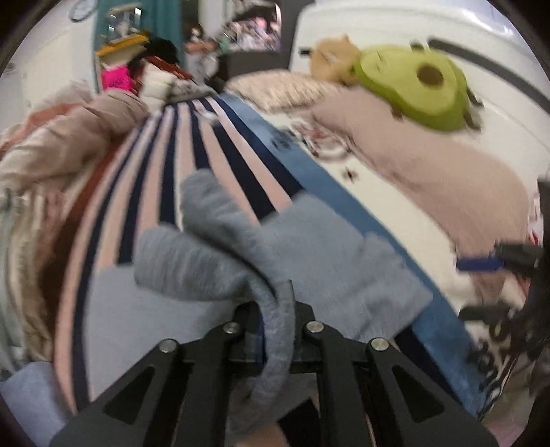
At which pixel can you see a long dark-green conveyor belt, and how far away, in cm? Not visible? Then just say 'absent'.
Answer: absent
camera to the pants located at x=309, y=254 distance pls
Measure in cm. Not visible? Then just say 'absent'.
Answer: 20.7
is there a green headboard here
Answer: No
